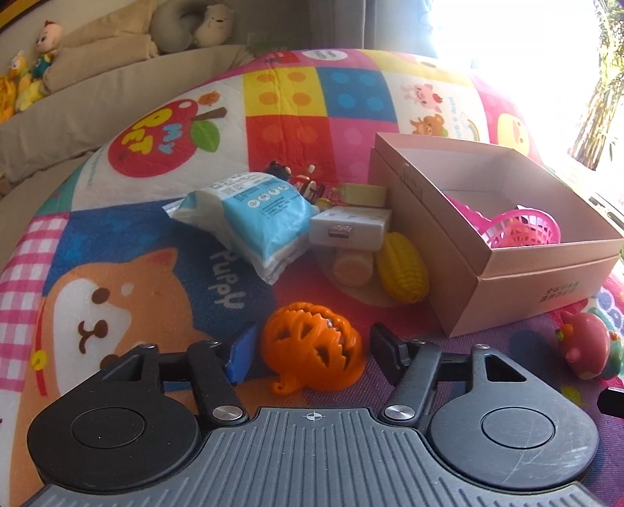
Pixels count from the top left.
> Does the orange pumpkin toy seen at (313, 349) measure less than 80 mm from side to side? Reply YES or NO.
YES
